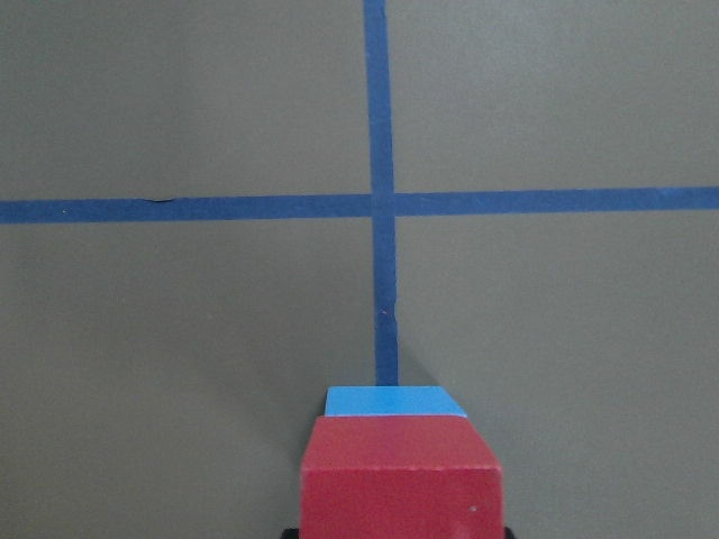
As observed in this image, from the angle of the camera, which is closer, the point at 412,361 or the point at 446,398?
the point at 446,398

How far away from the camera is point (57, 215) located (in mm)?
225

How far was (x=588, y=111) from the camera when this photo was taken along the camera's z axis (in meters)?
0.229

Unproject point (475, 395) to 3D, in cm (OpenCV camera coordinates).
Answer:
(5.1, 5.4, 22.8)

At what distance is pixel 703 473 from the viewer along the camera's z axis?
22.9 cm

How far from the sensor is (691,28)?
0.754 feet

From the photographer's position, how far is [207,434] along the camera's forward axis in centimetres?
22.6

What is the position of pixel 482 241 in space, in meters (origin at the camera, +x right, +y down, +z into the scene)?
(0.054, -0.013, 0.228)

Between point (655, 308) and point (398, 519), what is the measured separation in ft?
0.537

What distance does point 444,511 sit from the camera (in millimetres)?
129

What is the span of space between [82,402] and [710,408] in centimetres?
27.5

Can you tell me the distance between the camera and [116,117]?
0.226m

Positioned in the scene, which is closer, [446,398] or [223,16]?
[446,398]

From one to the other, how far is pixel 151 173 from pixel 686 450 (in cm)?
26.5

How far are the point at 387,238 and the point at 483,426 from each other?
9.2cm

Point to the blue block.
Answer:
[393,402]

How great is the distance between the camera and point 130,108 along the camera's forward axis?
0.741 ft
